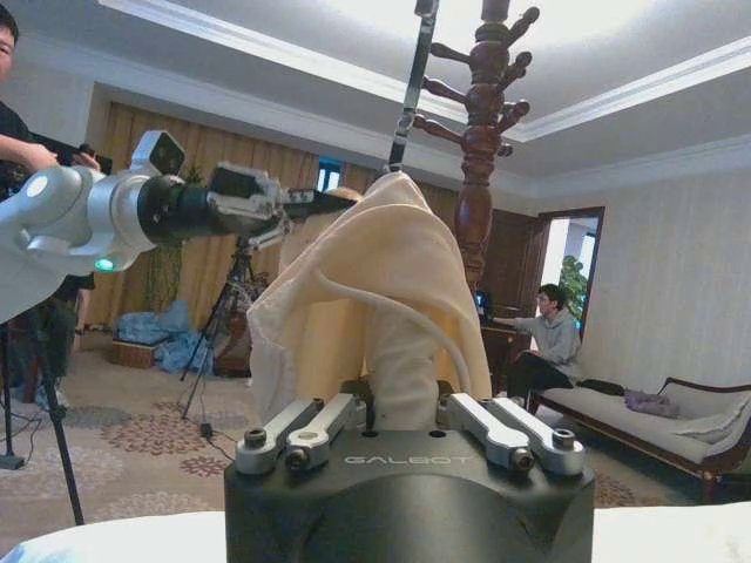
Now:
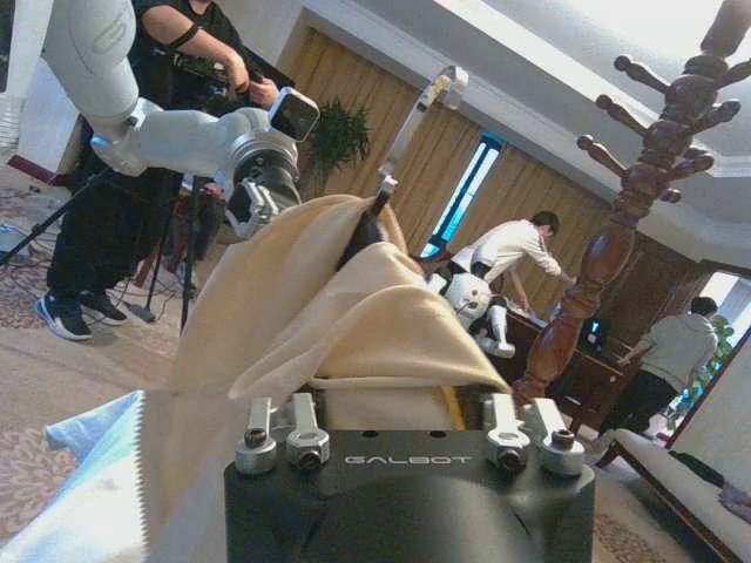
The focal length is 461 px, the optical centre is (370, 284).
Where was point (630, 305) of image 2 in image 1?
[499, 271]
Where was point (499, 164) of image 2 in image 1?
[343, 184]
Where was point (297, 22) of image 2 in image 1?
[93, 99]
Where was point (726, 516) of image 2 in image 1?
[638, 417]
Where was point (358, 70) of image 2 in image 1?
[176, 132]
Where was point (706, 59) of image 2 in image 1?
[489, 26]
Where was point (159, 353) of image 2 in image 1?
[42, 498]
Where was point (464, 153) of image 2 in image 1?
[307, 183]
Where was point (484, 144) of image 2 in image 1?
[323, 170]
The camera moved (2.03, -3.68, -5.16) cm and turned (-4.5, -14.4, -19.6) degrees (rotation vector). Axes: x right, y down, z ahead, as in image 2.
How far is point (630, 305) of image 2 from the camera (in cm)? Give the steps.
Match in image 1: (499, 271)
Lens distortion: small
Without the rotation = (499, 271) rotated by (4.5, 14.4, 19.6) degrees = (637, 302)
Shift in x = 637 - 630 = 7 px, too small to triangulate
Depth ≈ 468.6 cm
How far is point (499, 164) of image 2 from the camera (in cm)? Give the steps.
Match in image 1: (343, 184)
Lens distortion: small
Without the rotation = (343, 184) rotated by (4.5, 14.4, 19.6) degrees = (502, 160)
Shift in y = 160 - 164 = -4 px, too small to triangulate
Depth ≈ 519.3 cm
